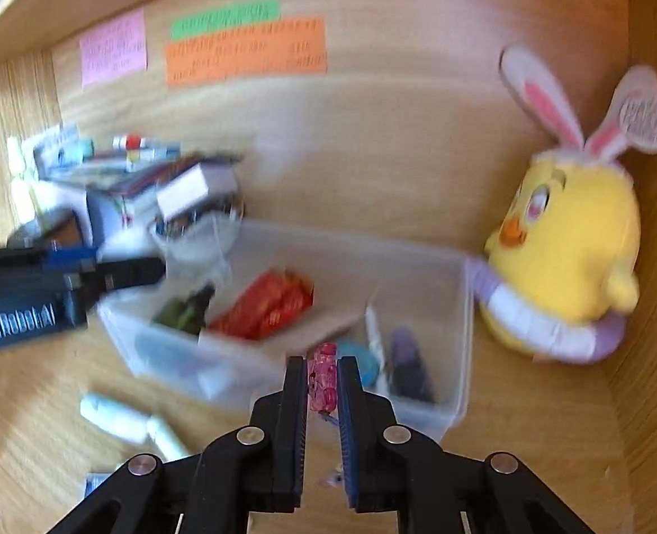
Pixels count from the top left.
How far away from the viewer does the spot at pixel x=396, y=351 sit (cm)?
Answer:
26.6 cm
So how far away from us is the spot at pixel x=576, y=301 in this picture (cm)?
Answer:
20.2 cm
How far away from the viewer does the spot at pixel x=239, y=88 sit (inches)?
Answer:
14.0 in
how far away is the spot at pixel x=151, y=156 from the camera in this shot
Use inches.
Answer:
14.5 in
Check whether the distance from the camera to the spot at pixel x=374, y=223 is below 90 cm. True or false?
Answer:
True
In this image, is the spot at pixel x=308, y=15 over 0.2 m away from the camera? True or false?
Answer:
True
